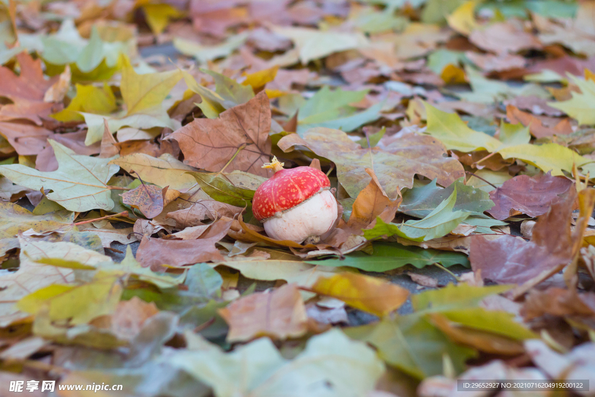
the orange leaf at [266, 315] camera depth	0.386 meters
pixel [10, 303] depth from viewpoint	0.417 meters
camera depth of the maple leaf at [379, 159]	0.571 meters
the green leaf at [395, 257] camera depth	0.474 meters
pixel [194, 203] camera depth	0.529 meters
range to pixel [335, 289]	0.402 meters
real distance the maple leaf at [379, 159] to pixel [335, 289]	0.211 meters
